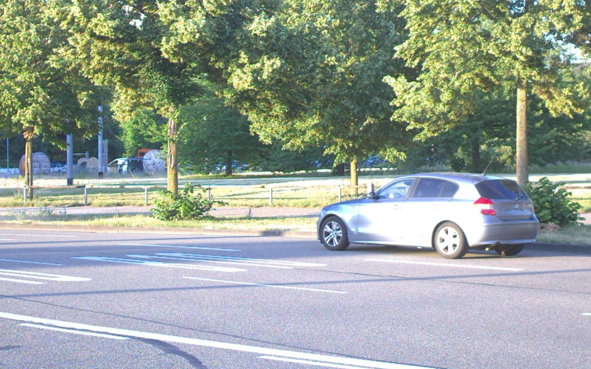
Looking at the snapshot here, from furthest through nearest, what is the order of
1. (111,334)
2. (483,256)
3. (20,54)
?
(20,54), (483,256), (111,334)

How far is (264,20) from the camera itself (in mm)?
33007

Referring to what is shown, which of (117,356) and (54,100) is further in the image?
(54,100)

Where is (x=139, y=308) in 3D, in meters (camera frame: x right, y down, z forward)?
(-1.63, 1.29, 13.57)

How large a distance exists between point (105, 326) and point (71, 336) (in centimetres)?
71

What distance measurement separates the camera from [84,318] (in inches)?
507

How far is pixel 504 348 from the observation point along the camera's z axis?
11.0 meters

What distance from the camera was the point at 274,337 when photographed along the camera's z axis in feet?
37.2

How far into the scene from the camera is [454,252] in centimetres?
2313

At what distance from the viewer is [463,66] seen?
1048 inches

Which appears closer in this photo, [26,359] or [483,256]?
[26,359]

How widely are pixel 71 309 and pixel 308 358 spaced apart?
3959 millimetres

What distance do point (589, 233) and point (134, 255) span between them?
9477 mm

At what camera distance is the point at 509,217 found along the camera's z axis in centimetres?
2074

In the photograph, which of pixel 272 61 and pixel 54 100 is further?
pixel 54 100

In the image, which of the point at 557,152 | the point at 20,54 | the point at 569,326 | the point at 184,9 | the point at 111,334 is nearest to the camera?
the point at 111,334

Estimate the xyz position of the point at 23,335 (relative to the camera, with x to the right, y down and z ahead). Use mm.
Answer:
(-2402, 1326, 11526)

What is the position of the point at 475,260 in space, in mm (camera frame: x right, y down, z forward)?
(2898, 1214, 21093)

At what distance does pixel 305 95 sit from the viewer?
3349 centimetres

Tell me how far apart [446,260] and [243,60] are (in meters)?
13.8

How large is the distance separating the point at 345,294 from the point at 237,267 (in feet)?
14.4

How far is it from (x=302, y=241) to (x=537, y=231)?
21.0ft

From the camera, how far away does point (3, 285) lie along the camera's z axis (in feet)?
53.5
